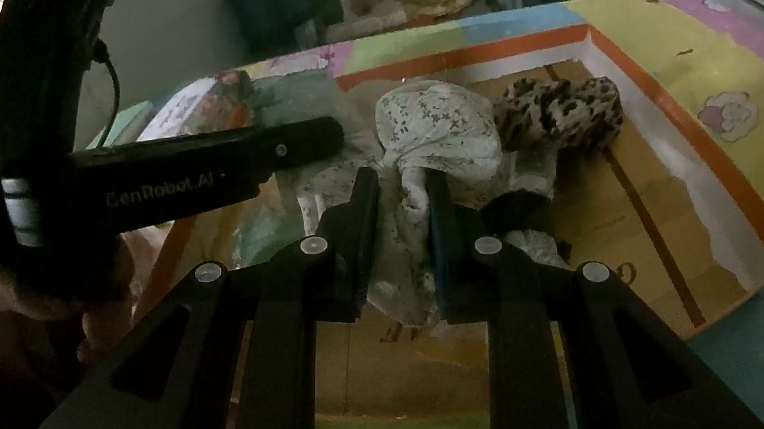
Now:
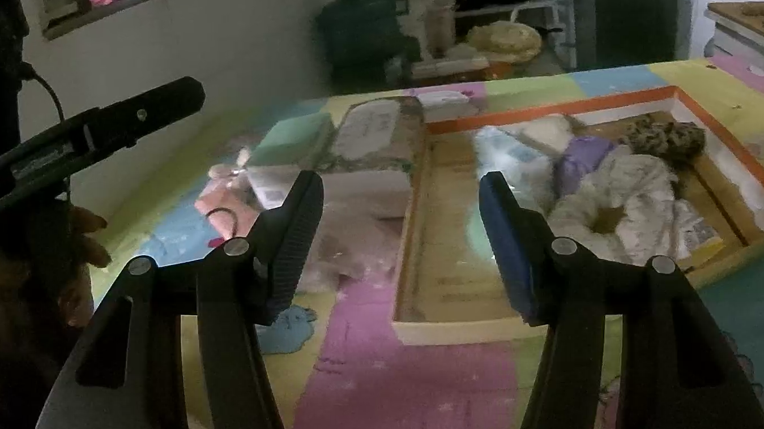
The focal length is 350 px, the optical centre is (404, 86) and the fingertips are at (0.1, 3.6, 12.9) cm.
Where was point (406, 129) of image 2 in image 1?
[202, 115]
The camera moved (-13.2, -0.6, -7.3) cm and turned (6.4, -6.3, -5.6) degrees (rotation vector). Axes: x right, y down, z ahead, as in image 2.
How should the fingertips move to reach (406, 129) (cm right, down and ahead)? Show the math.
In image 1: (202, 115)
Lens distortion: too large to triangulate
Depth by eye ≈ 32.1 cm
Right of the camera = (x − centre x) × depth / focal length = (406 − 404) × 32.1 / 350 = 0.2 cm
Down from the camera = (y − centre y) × depth / focal length = (129 − 86) × 32.1 / 350 = 3.9 cm
Offset = (right, down, depth) − fingertips = (0.2, 3.9, 32.1) − (0.1, 3.6, 12.9) = (0.1, 0.3, 19.2) cm
Would closing now pinch that exact spot? no
